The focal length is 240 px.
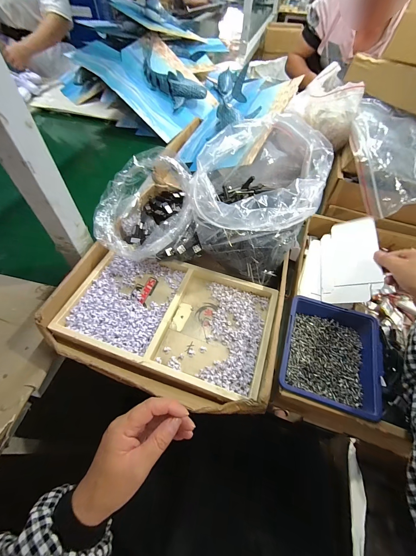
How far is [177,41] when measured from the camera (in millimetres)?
925

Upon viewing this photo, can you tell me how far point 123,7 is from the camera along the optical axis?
0.79 m

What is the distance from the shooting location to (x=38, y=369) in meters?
0.35

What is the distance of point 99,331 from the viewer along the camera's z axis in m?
0.37

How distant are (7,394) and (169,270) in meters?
0.30

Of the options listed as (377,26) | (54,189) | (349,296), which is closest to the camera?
(54,189)

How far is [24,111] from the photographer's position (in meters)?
0.27

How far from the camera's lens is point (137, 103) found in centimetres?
78.4

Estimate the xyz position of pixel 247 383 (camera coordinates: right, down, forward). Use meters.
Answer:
(0.057, 0.149, 0.339)

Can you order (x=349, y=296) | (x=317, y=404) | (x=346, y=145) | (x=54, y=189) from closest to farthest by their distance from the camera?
(x=317, y=404)
(x=54, y=189)
(x=349, y=296)
(x=346, y=145)

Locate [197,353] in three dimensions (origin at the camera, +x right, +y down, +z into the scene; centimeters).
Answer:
(-1.6, 11.7, 36.9)

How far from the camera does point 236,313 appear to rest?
0.41 meters

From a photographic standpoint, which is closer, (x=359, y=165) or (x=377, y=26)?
(x=359, y=165)

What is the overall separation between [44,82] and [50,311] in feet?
4.25

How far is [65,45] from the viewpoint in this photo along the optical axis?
1.19 metres

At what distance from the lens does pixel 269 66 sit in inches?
62.51

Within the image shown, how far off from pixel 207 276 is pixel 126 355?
19.1 centimetres

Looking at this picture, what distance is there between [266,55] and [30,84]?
6.408 ft

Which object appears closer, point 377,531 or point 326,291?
point 326,291

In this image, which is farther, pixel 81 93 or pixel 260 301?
pixel 81 93

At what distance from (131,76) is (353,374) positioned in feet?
3.39

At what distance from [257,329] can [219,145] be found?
30.6cm

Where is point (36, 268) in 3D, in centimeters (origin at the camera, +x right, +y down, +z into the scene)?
(-36.4, -2.0, 50.6)
